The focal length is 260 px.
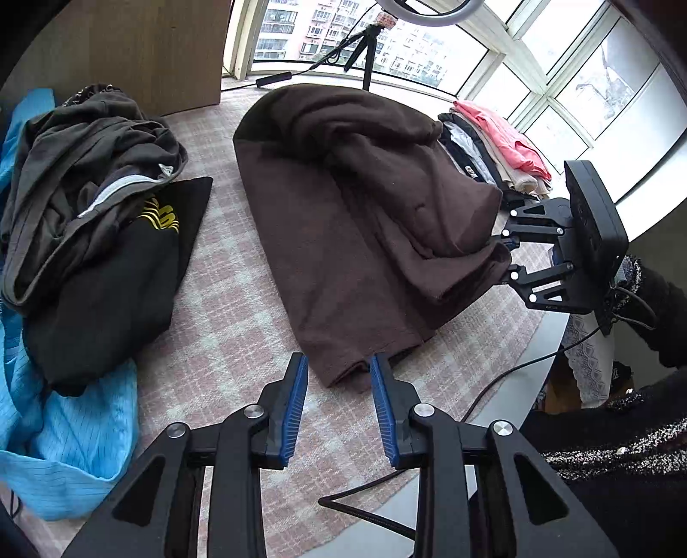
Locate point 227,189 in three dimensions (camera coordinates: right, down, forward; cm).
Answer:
(-11.5, -10.6, 24.5)

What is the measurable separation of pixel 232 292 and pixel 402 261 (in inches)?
5.59

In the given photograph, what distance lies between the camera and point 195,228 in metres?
0.206

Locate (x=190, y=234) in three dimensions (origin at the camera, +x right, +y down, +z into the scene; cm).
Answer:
(-12.8, -4.9, 20.1)

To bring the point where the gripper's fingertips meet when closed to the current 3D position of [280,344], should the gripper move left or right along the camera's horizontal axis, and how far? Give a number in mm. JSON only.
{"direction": "left", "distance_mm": 42}

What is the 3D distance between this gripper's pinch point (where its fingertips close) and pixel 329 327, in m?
0.076

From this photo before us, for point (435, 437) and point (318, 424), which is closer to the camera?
point (435, 437)

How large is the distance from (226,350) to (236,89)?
0.461 meters

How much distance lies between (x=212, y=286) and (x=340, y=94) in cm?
21.0

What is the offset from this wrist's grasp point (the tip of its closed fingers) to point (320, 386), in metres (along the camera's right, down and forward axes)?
(-0.013, 0.037, 0.059)

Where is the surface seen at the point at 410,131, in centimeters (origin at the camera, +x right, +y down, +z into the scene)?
(7.2, -15.8, 22.2)

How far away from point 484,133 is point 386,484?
607 mm

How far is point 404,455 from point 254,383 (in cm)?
13.4

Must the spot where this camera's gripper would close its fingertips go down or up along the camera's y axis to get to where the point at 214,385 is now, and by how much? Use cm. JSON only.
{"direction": "down", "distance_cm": 3.0}

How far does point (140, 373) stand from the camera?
14.5 centimetres

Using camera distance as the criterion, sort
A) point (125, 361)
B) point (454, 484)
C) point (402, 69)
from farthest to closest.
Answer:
point (402, 69)
point (125, 361)
point (454, 484)

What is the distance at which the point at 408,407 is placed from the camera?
0.263ft

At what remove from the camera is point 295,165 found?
256 millimetres

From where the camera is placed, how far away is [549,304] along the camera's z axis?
0.536 ft

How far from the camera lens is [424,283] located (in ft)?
0.681

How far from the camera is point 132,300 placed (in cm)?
14.1

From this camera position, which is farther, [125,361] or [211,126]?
[211,126]

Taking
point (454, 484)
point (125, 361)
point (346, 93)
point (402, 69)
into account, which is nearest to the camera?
point (454, 484)

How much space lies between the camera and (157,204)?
7.22 inches

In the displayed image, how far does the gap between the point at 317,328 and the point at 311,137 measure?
182 mm

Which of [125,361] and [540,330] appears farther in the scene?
[540,330]

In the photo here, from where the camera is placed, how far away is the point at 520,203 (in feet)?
1.454
